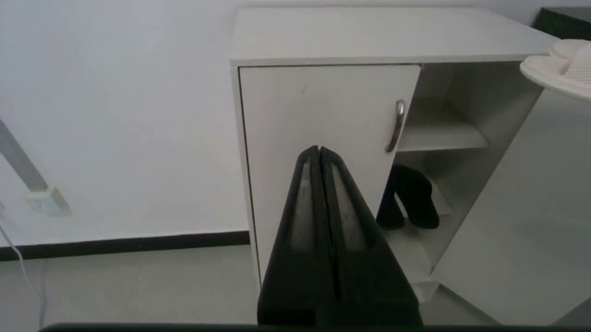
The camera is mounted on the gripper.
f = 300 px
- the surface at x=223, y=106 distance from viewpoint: 27.0 in.
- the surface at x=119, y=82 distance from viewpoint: 24.7 in.
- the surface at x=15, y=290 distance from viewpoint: 34.9 in.
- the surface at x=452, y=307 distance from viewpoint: 35.0 in.
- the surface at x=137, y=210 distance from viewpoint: 33.9 in.
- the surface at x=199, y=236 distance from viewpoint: 37.5 in.
